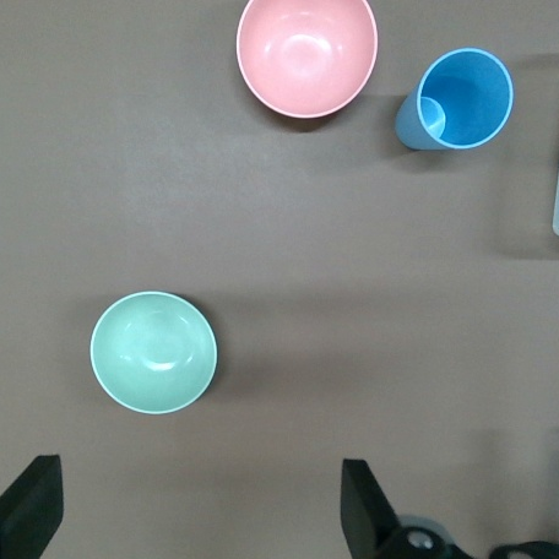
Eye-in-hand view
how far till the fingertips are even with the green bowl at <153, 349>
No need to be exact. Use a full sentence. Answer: For the fingertips to be even with the green bowl at <153, 349>, the arm must advance 39 cm.
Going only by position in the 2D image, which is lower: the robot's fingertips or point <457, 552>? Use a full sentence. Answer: Point <457, 552> is lower in the 2D image.
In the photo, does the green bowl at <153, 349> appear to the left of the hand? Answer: Yes.
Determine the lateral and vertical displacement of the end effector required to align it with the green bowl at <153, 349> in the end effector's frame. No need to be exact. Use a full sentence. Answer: The alignment correction needed for the green bowl at <153, 349> in the gripper's frame is 8 cm to the left and 5 cm down.
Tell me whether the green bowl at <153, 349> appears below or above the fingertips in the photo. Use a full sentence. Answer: The green bowl at <153, 349> appears above the fingertips in the photo.
